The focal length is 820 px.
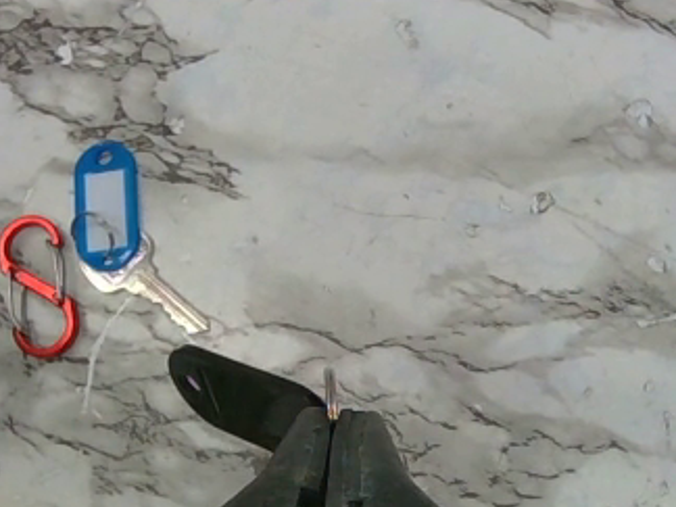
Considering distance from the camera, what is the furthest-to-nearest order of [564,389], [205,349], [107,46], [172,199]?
1. [107,46]
2. [172,199]
3. [205,349]
4. [564,389]

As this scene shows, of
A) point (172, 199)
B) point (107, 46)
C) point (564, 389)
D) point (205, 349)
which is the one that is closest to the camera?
point (564, 389)

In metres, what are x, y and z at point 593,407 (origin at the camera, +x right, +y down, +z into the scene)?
(0.079, 0.048, 0.247)

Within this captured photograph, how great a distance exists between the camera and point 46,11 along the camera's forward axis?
325 millimetres

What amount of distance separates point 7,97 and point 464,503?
22.2 centimetres

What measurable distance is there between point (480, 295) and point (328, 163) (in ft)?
0.229

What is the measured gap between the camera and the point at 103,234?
0.946ft

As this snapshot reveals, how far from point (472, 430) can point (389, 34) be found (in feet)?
0.469

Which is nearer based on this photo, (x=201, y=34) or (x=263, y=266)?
(x=263, y=266)

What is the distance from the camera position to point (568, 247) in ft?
0.866

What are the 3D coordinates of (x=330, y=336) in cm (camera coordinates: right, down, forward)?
(-0.2, 2.7, 26.7)

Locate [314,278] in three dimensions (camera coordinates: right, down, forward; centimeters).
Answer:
(-0.8, 0.9, 27.5)

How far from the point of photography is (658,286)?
0.255 metres

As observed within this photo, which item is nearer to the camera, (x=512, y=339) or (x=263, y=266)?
(x=512, y=339)

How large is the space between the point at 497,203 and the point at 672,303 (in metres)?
0.064

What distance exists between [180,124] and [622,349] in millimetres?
171

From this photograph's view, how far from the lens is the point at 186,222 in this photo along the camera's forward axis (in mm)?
288

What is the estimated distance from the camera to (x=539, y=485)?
242mm

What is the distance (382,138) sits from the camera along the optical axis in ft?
0.939

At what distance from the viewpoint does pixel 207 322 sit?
276 millimetres

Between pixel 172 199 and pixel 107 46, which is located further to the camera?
pixel 107 46

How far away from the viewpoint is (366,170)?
11.16 inches

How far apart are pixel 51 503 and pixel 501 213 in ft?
0.575
